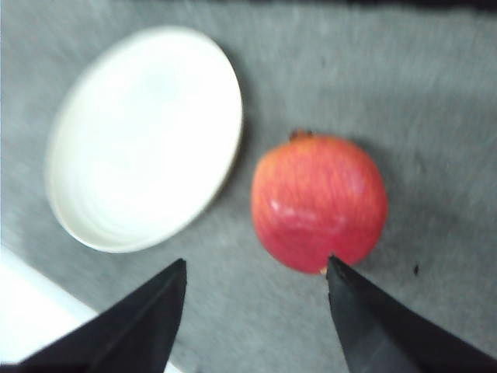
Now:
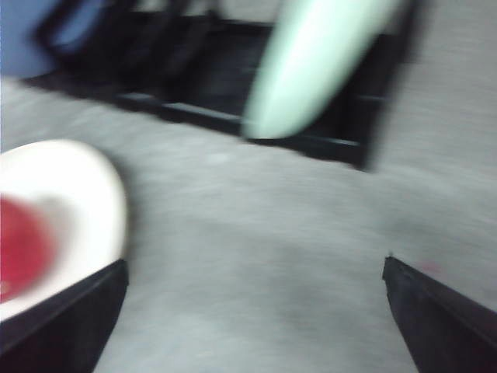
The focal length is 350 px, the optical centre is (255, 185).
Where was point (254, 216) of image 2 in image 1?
[366, 83]
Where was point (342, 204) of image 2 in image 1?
[464, 57]
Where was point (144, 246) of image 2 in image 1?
[257, 126]
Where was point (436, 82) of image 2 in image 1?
out of view
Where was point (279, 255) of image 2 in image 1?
[397, 116]
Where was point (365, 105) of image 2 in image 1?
out of view
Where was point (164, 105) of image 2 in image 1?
out of view
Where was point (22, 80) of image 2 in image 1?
out of view
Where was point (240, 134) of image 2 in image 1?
[342, 2]
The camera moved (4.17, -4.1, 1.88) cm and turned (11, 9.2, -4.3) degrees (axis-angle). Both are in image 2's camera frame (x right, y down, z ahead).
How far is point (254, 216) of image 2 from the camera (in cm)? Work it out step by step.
Same point in image 1: (366, 83)
Lens distortion: small
Without the rotation = (366, 83) rotated by (-11, -9.2, 4.3) degrees = (308, 161)
Parallax in y = 161 − 216 = -55 px
Pixels from centre = 161 − 185 = -24 px
Depth = (focal length × move down − pixels from centre × move ahead) ÷ parallax = (350 × (-4.1) − (-24) × 1.88) ÷ (-55) = (-1435 − (-45.12)) ÷ (-55) = -1389.88 ÷ (-55) = 25.3 cm
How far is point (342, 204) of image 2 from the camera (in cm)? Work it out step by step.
Same point in image 1: (464, 57)
Lens distortion: small
Without the rotation = (464, 57) rotated by (-11, -9.2, 4.3) degrees = (392, 148)
Parallax in y = 148 − 204 = -56 px
Pixels from centre = 148 − 185 = -37 px
Depth = (focal length × move down − pixels from centre × move ahead) ÷ parallax = (350 × (-4.1) − (-37) × 1.88) ÷ (-56) = (-1435 − (-69.56)) ÷ (-56) = -1365.44 ÷ (-56) = 24.4 cm
